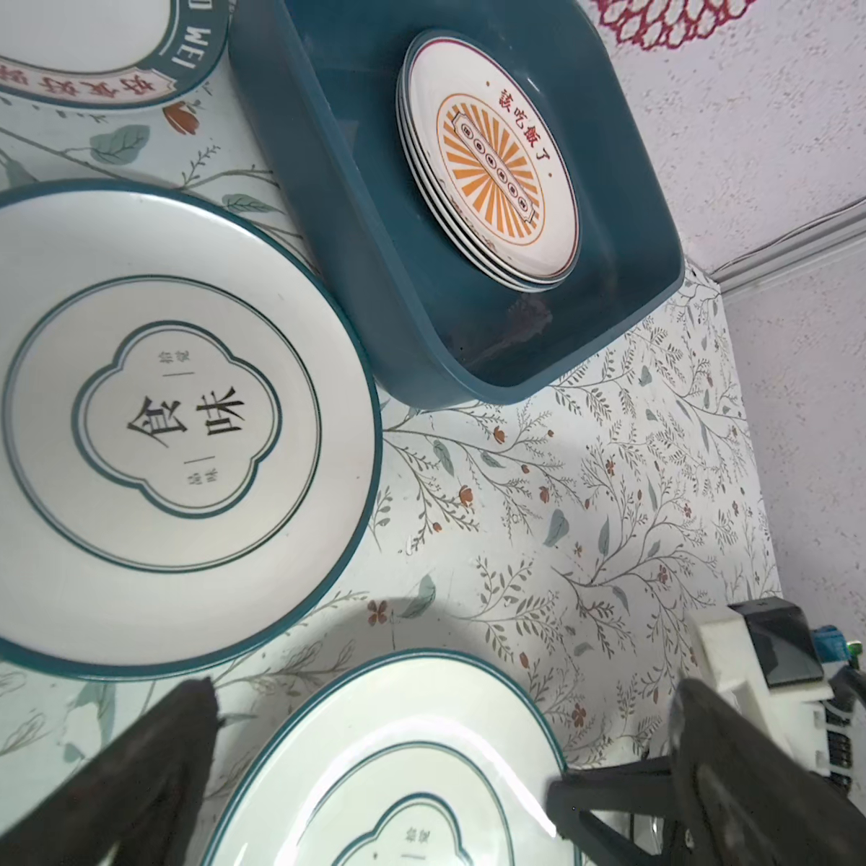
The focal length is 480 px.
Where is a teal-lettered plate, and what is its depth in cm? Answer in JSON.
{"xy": [104, 416], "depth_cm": 18.6}
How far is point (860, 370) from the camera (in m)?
0.637
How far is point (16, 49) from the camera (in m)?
0.195
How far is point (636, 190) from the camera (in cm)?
44.1
